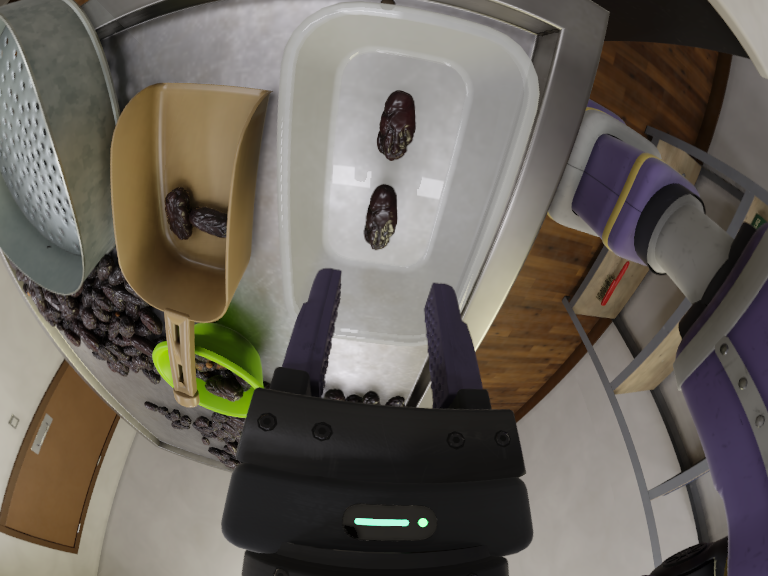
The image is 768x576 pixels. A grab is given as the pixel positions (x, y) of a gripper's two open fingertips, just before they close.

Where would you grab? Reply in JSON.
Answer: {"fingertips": [[361, 117], [432, 130]]}

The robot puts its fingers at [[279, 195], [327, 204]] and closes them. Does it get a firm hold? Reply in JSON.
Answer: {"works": false, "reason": "misses"}

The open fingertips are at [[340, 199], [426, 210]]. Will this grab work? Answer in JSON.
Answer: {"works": true}

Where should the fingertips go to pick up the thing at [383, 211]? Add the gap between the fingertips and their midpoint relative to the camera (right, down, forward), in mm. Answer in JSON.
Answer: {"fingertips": [[351, 205], [413, 218]], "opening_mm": 42, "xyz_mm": [-1, -50, 188]}

